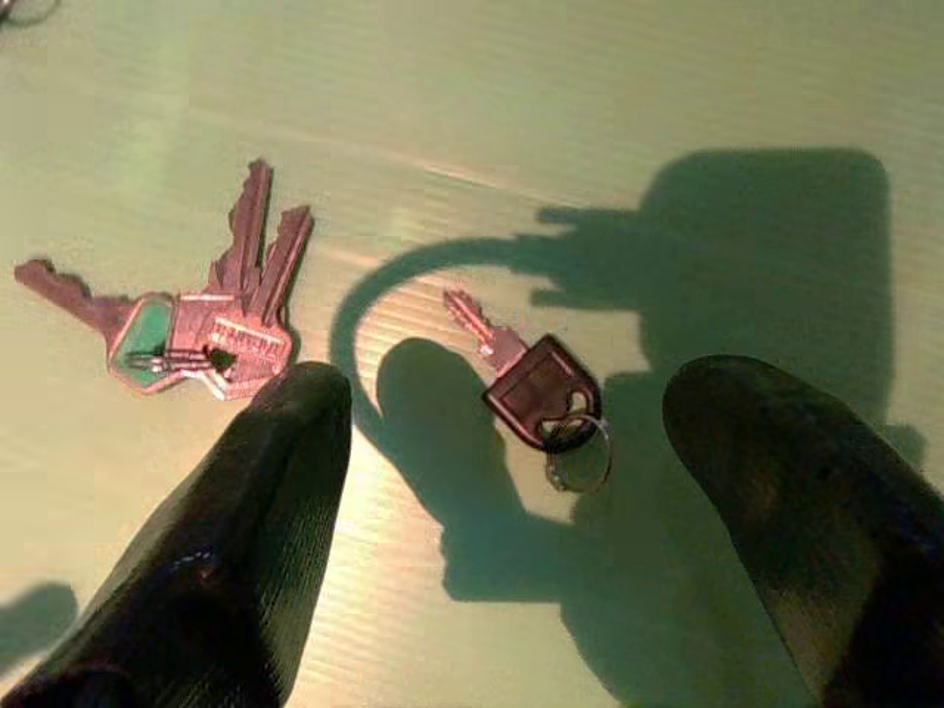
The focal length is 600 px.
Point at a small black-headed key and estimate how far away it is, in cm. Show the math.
Position in the image: (536, 390)
Edge pixels: (444, 291), (587, 440)
Apparent span = √((587 - 444)² + (440 - 291)²) = 207 px
Real span ≈ 4.7 cm
Depth = focal length × real span / apparent span = 600 × 4.7 / 207 = 13.6 cm
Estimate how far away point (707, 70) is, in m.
0.133
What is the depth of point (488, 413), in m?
0.136
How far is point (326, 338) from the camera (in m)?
0.139
